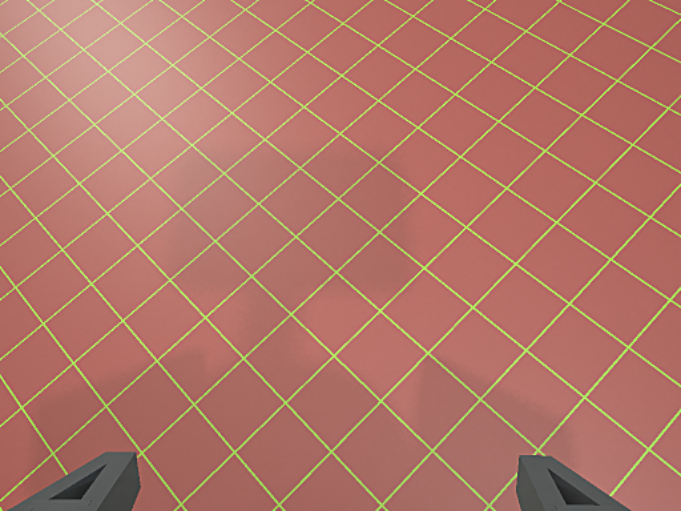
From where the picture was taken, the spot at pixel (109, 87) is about 27.7 centimeters away.
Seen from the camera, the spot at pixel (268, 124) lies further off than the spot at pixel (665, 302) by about 5.7 centimeters.
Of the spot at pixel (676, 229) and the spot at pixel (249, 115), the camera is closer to the spot at pixel (676, 229).
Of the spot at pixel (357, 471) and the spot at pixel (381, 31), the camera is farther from the spot at pixel (381, 31).
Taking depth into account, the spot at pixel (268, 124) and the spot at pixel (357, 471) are 13.7 centimeters apart.
